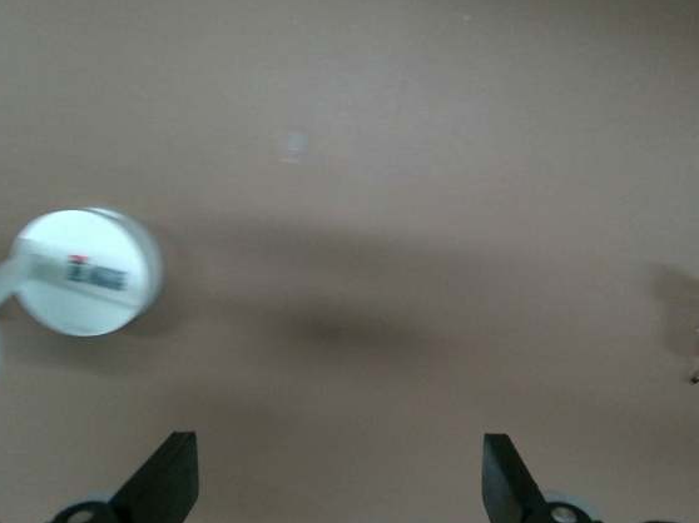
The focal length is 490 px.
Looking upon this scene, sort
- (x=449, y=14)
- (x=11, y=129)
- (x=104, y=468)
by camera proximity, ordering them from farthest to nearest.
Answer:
(x=104, y=468), (x=11, y=129), (x=449, y=14)

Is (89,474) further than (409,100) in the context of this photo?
Yes

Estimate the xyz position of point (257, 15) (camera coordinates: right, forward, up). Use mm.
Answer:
(-81, 431, 218)

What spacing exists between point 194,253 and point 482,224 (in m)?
0.279

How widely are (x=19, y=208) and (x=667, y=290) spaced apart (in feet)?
2.091

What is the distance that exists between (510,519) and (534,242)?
386 millimetres

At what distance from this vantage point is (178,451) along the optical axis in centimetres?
13.9

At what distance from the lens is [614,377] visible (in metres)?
0.491

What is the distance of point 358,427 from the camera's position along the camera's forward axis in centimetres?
50.7

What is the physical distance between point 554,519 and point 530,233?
0.396 m

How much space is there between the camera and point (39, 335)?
0.495m

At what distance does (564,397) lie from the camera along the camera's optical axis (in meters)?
0.497

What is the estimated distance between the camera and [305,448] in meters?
0.513

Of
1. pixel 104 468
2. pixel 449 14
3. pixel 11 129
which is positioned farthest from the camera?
pixel 104 468

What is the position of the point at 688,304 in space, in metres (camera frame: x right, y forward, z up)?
(0.345, 0.475, -0.044)

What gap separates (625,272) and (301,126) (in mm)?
348

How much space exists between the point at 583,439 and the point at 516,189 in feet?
0.918

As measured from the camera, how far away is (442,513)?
52.5 centimetres

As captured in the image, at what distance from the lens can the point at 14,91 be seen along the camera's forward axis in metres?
0.449

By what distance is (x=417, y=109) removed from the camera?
1.457 feet

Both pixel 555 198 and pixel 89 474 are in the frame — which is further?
pixel 89 474

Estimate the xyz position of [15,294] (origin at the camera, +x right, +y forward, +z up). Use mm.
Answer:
(-326, 487, -32)

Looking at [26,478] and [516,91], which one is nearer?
[516,91]
